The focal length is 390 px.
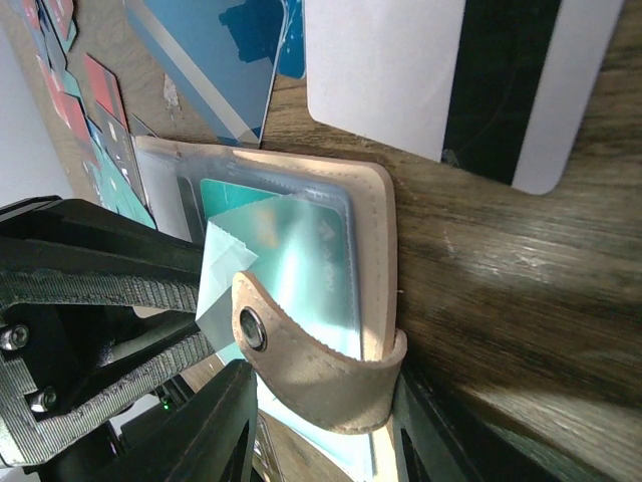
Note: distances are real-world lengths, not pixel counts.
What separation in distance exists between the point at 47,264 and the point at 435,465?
4.04 inches

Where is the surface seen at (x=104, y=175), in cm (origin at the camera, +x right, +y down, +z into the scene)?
(-17.0, -5.2, 30.9)

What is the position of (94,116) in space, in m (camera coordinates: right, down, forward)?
(-0.151, -0.084, 0.262)

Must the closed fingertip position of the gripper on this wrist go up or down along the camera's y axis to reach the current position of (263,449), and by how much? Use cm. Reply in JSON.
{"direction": "down", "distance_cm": 9.6}

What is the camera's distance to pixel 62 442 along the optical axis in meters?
0.12

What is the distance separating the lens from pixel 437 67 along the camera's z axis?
6.0 centimetres

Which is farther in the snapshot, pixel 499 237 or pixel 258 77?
pixel 258 77

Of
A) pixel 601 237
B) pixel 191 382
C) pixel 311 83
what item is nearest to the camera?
pixel 601 237

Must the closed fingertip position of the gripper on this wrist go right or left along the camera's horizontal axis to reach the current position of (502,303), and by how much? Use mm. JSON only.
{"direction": "right", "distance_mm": 30}

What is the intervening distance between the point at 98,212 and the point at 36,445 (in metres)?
0.07

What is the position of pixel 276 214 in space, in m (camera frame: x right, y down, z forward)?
(-0.011, -0.007, 0.101)

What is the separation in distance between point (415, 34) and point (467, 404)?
0.241ft

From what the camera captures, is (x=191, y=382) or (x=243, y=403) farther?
(x=191, y=382)

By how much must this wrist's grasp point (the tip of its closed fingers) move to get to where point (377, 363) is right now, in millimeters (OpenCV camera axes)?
(10, -10, -16)

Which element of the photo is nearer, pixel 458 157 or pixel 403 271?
pixel 458 157

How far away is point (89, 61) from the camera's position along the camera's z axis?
0.725ft

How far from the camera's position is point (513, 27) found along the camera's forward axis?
5.0cm

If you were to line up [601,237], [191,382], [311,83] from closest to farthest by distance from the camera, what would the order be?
[601,237] → [311,83] → [191,382]

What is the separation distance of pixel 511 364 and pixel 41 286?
112 mm

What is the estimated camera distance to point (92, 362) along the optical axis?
14.1 centimetres

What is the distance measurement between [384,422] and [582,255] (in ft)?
0.19

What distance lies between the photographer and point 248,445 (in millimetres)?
89

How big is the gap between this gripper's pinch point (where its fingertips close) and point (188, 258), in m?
0.06

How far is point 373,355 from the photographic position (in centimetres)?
9.1

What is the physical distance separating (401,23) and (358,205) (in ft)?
0.11

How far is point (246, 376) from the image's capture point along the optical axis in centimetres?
8.8

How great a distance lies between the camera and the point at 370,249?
83mm
